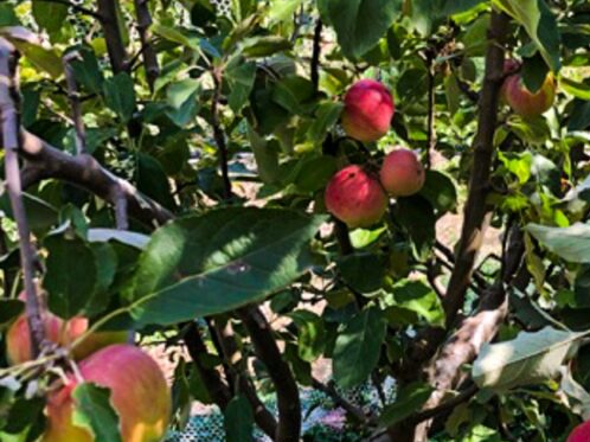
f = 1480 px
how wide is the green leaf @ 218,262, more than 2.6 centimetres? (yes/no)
Yes.
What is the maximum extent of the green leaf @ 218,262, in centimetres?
9.9 centimetres.
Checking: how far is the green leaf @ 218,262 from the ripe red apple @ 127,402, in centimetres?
8.4 centimetres.
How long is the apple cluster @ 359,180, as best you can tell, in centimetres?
12.3 centimetres.
